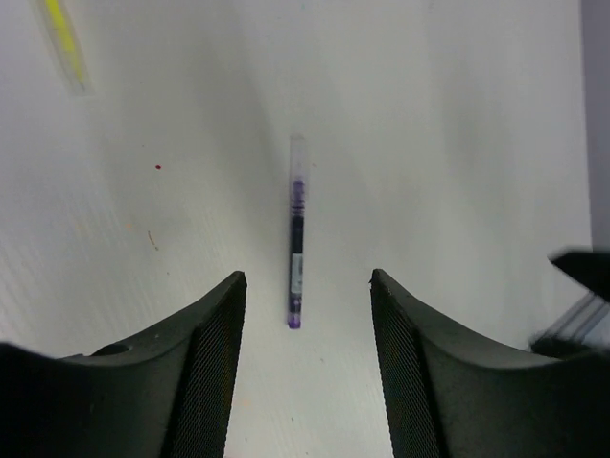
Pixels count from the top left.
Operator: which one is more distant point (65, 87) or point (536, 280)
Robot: Point (536, 280).
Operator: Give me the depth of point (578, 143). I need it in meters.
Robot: 0.51 m.
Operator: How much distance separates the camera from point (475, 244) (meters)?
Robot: 0.41 m.
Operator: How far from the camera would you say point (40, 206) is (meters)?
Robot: 0.20 m.
